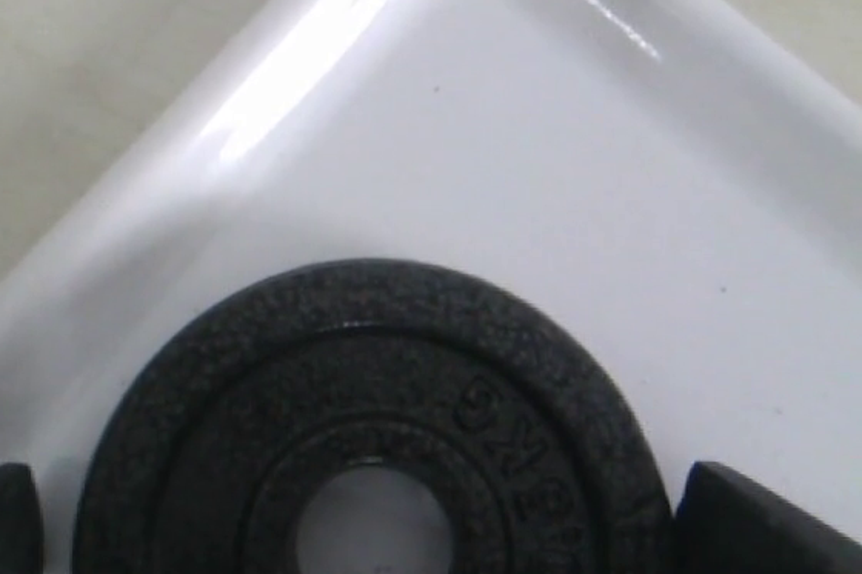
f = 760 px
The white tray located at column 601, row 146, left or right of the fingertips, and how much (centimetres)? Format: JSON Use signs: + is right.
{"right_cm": 4.3}

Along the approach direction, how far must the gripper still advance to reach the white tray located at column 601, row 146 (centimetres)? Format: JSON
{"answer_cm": 3.6}

